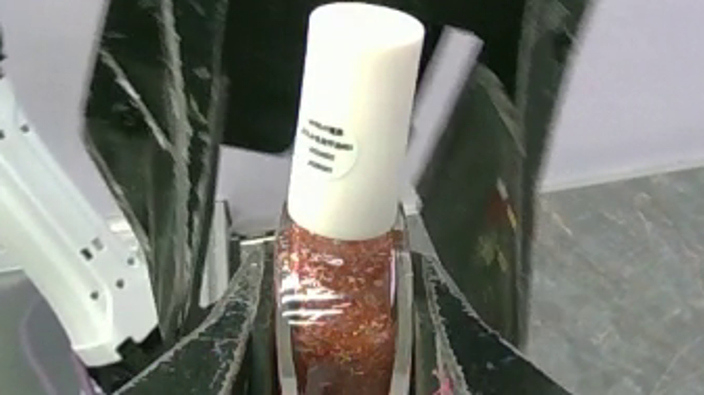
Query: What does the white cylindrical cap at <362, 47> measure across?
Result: Approx. 1.5 cm.
